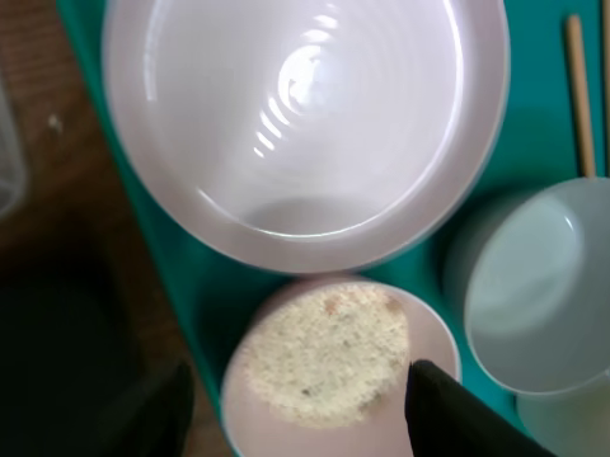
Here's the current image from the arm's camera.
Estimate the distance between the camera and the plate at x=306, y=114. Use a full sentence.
The depth at the plate at x=306, y=114 is 207 mm.
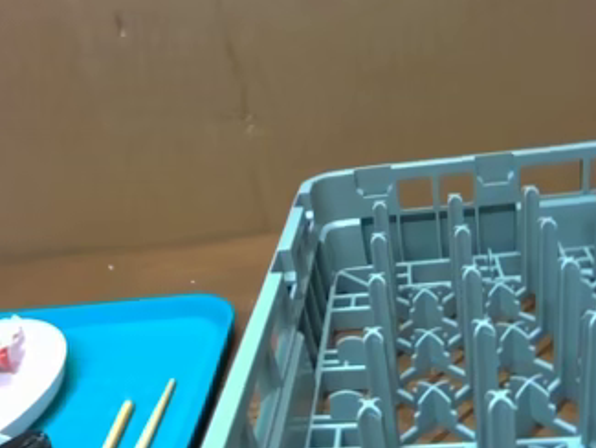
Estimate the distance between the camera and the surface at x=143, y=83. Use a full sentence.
The depth at the surface at x=143, y=83 is 600 mm.
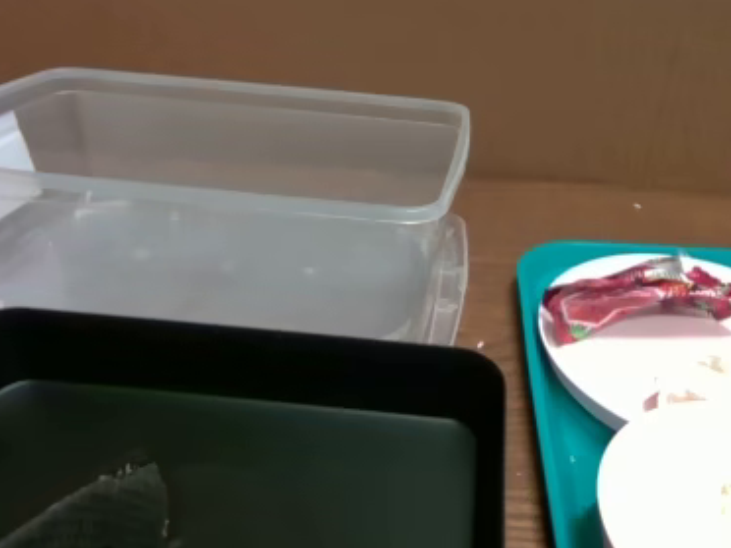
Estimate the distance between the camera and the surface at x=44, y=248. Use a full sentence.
The depth at the surface at x=44, y=248 is 390 mm.
